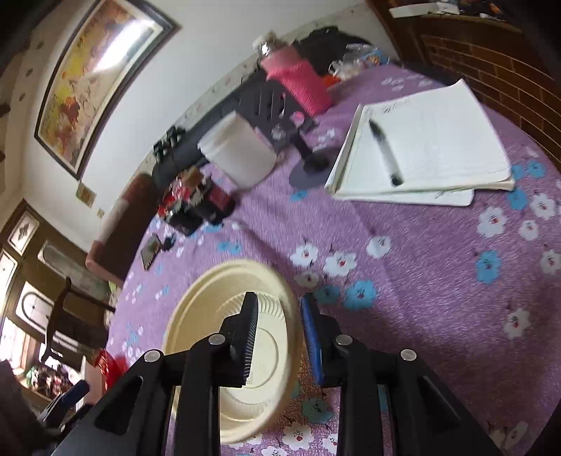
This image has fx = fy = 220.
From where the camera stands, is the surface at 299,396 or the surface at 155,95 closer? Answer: The surface at 299,396
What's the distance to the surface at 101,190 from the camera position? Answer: 174.9 cm
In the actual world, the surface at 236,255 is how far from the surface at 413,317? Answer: 20.5 cm
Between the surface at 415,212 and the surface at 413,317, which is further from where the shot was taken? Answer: The surface at 415,212
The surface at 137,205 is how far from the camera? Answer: 147.4 cm
